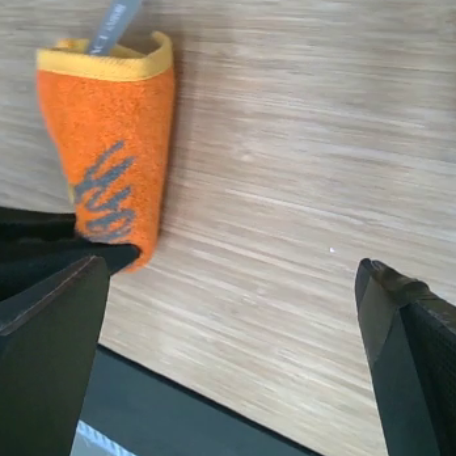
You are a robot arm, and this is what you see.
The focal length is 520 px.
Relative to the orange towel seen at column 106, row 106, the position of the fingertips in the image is lower.
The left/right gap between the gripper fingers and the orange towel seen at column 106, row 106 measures 5.7 cm to the left.
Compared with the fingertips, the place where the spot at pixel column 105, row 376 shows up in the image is lower.
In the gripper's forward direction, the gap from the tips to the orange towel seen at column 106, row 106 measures 10.0 cm.
